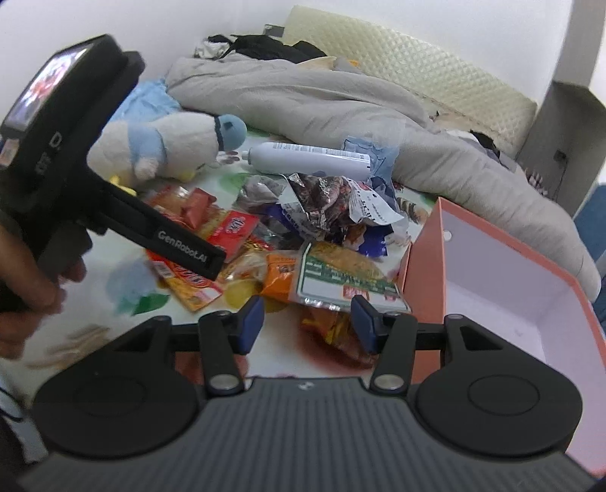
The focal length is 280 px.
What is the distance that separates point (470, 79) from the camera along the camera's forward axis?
53.90 inches

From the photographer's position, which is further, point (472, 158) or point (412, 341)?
point (472, 158)

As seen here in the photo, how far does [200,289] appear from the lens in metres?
0.278

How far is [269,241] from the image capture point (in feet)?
1.211

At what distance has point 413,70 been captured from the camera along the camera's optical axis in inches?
58.07

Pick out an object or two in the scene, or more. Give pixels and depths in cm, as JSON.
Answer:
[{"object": "green-and-white packet", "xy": [341, 280], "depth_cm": 24.2}, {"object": "yellow-orange packet", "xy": [330, 329], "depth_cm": 25.5}, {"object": "open salmon-coloured box", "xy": [492, 273], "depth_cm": 36.8}]

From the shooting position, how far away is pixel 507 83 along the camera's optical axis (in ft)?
4.310

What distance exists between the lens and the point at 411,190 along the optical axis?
64.7cm

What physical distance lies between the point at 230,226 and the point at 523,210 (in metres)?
0.697

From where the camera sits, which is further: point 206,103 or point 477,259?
point 206,103

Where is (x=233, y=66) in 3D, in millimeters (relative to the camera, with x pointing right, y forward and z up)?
(-261, 832, 586)

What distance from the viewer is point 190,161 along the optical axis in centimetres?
38.1

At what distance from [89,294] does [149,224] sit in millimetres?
163

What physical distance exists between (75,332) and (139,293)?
0.085 metres

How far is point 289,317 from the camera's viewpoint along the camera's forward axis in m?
0.286

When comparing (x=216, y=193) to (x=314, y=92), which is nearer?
(x=216, y=193)

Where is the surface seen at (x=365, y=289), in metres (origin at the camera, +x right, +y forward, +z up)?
(0.051, 0.240, -0.049)

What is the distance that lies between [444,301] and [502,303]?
0.311 meters
